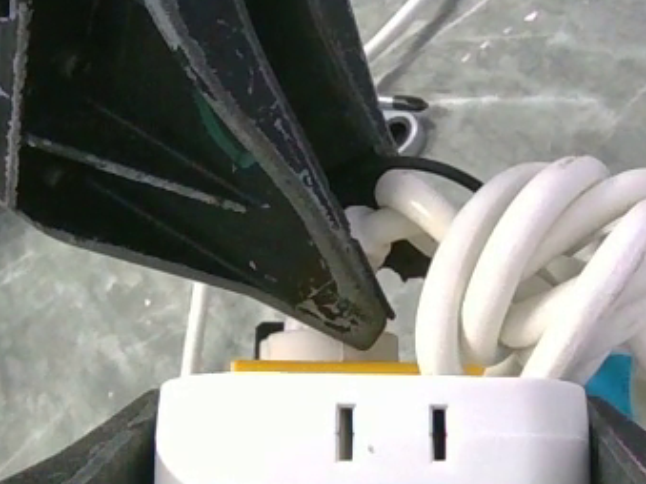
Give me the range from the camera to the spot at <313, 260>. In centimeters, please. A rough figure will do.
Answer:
17 cm
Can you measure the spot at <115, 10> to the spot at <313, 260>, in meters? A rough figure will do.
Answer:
0.06 m
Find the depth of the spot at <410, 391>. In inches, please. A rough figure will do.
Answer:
4 in
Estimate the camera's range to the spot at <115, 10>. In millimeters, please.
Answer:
153 mm
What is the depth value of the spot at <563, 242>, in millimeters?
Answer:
153 mm
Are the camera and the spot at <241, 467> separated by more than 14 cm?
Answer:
no
